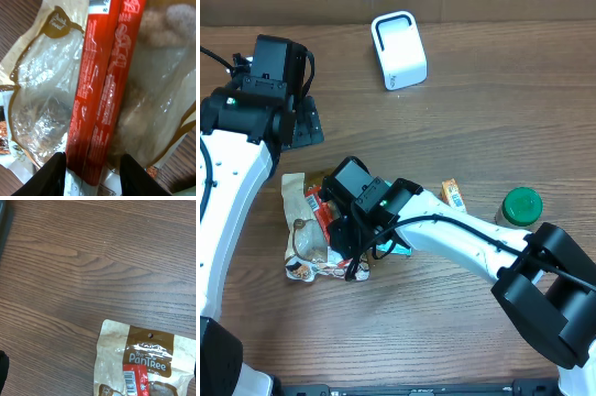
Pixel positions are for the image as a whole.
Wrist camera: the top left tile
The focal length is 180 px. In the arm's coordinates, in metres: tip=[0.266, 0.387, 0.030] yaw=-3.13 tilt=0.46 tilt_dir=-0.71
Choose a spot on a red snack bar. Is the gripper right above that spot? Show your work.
Red snack bar: at (101, 81)
Spot straight below the gripper: (93, 162)
Gap right in the picture ≈ 0.005 m
Gap up in the picture ≈ 0.043 m
Picture right, in the arm's axes = (cos(yaw), sin(yaw)) = (cos(-3.13), sin(-3.13)) = (-1.000, -0.012)
Picture up, in the arm's axes = (-sin(yaw), cos(yaw)) = (0.012, -1.000)
Move = gap right · picture right + gap up · picture up = 0.005 · (-1.000, -0.012) + 0.043 · (0.012, -1.000) = (-0.004, -0.043) m
Target = tip + move = (0.266, 0.387) + (-0.004, -0.043) = (0.262, 0.344) m
Length of the move = √((-0.004)² + (-0.043)²) = 0.043 m
Lined up (within 0.02 m)? 0.043 ≥ 0.02, so no
